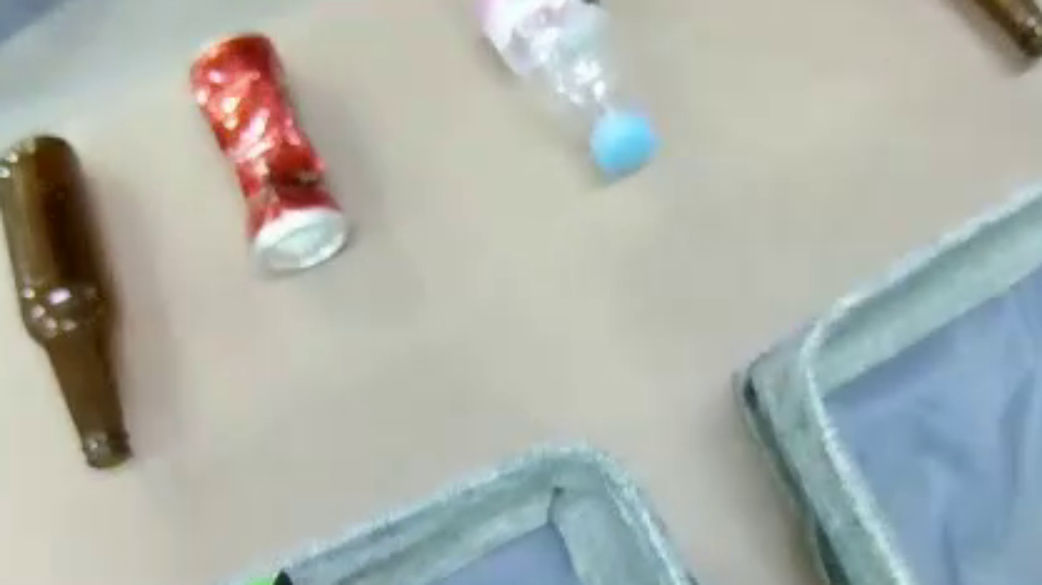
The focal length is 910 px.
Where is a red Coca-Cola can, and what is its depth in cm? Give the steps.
Position in the image: (298, 228)
Endpoints: (233, 167), (305, 138)
Apparent size = sqrt((305 - 233)**2 + (167 - 138)**2) = 78 px
Physical size ~ 4.0 cm
Distance from the camera = focal length * physical size / apparent size = 910 * 4.0 / 78 = 46.7 cm
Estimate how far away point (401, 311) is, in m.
0.464
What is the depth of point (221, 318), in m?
0.480
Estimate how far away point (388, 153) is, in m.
0.484
